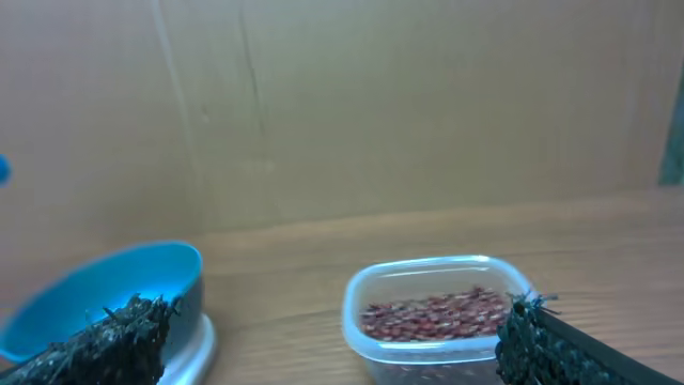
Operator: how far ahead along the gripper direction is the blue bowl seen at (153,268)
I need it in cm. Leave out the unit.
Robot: 25.6
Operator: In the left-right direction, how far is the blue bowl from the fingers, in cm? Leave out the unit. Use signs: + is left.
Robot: 22.0
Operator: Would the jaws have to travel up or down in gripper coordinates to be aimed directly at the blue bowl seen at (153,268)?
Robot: down
